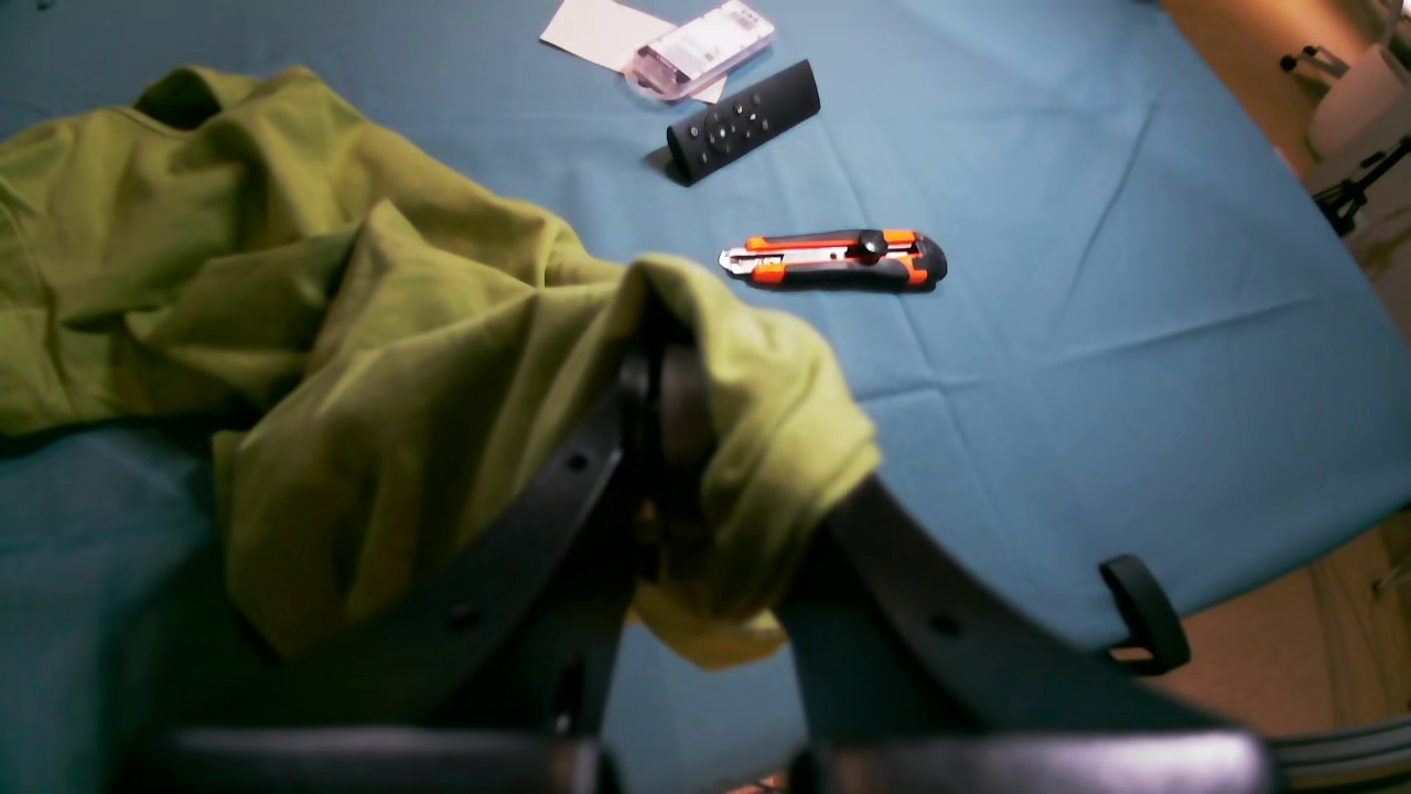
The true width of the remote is 4 cm.
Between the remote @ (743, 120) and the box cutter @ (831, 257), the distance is 12 cm.
